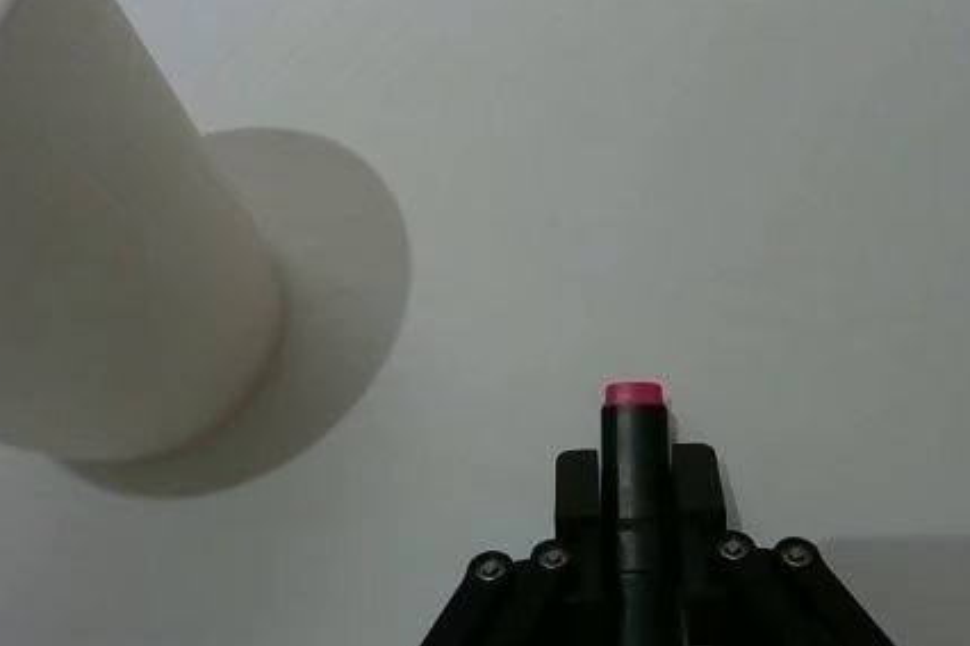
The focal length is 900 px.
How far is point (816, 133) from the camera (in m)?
0.223
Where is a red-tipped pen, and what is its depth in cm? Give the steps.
Position in the image: (634, 421)
Endpoints: (605, 520), (673, 516)
Apparent size = √((673 − 605)² + (520 − 516)²) = 68 px
True size ≈ 1.2 cm
Depth = focal length × true size ÷ apparent size = 900 × 1.2 ÷ 68 = 15.9 cm
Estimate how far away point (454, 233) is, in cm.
21.8
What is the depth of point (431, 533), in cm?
18.5
